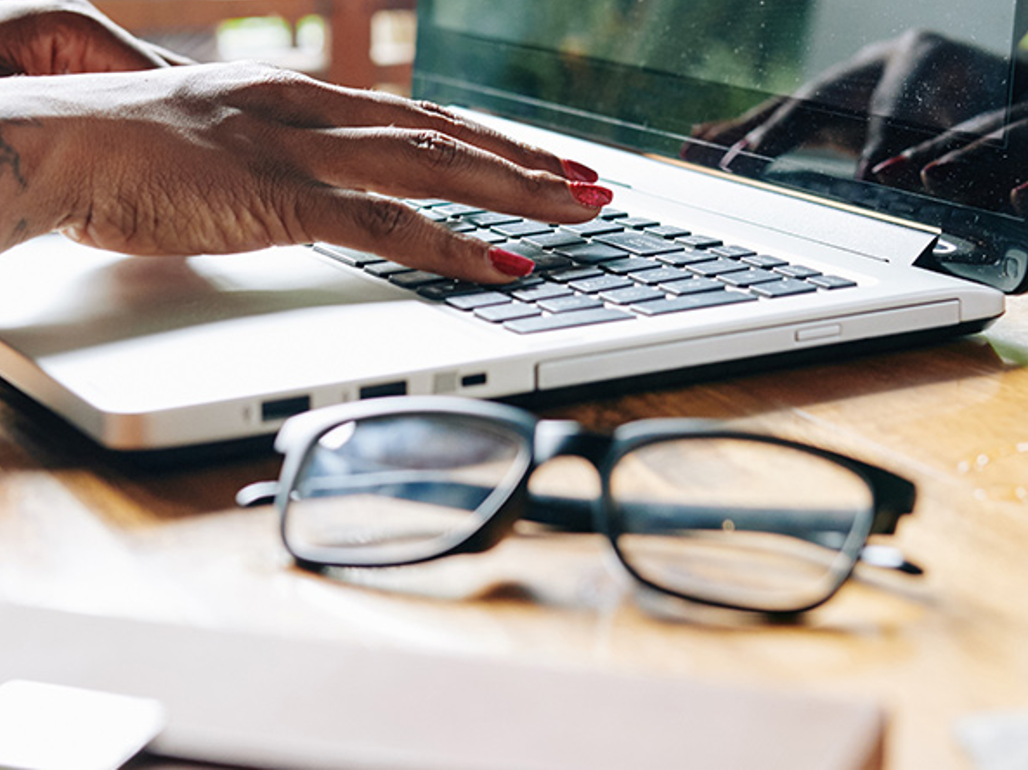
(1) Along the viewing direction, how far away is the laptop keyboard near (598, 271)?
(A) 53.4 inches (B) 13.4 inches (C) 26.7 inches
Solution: (C)
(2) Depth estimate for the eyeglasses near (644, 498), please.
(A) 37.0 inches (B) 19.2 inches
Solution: (B)
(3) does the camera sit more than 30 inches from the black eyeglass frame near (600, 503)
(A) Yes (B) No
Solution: (B)
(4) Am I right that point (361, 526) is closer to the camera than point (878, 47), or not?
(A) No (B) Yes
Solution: (B)
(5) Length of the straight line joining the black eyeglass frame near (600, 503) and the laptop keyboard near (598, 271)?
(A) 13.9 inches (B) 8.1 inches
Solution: (B)
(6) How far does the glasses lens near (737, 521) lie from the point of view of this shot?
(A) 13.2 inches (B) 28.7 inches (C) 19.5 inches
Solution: (C)
